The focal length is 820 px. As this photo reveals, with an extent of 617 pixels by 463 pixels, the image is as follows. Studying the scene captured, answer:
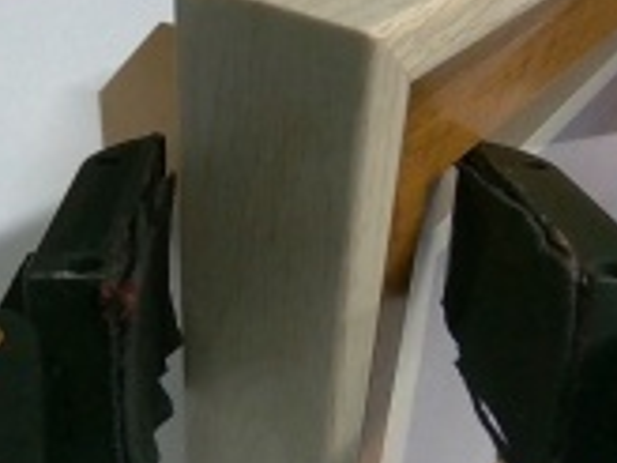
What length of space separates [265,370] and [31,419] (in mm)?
35

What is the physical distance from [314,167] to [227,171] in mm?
12

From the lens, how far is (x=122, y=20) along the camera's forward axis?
1.126 feet

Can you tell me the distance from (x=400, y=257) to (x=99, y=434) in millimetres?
36

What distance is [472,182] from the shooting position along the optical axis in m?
0.10

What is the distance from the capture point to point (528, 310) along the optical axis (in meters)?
0.08

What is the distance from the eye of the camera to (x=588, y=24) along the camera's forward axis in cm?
14.9

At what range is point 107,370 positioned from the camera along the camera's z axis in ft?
0.25

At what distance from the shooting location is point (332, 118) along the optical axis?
0.07m

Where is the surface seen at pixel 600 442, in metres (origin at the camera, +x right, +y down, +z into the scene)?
(0.027, 0.019, 0.080)

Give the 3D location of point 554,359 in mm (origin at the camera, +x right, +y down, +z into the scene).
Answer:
(23, 12, 79)

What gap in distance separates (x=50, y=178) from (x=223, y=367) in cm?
20.0

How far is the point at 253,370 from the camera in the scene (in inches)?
3.67

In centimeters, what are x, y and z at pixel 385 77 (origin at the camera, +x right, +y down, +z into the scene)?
(0.6, -1.3, 7.1)

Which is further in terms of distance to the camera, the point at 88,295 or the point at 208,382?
the point at 208,382

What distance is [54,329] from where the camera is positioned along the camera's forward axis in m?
0.07

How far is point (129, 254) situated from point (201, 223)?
0.01m

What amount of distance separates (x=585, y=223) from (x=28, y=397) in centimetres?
5.7

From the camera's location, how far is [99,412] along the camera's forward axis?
7.6cm
